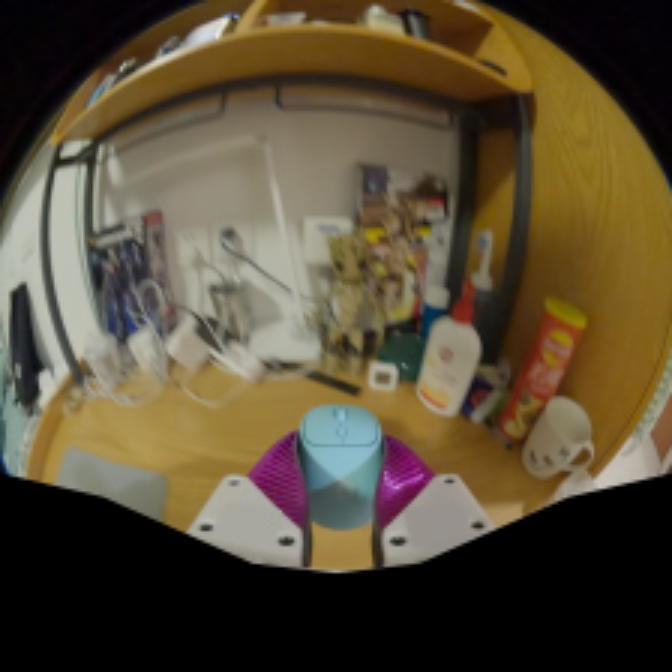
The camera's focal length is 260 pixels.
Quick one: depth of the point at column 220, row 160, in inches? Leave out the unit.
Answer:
15.6
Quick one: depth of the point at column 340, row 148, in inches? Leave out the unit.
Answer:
16.6
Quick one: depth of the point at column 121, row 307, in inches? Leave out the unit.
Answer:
16.8
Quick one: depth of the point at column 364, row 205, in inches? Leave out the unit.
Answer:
16.7
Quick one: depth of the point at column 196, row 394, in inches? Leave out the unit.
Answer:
15.5
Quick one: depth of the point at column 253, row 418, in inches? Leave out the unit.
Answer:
14.3
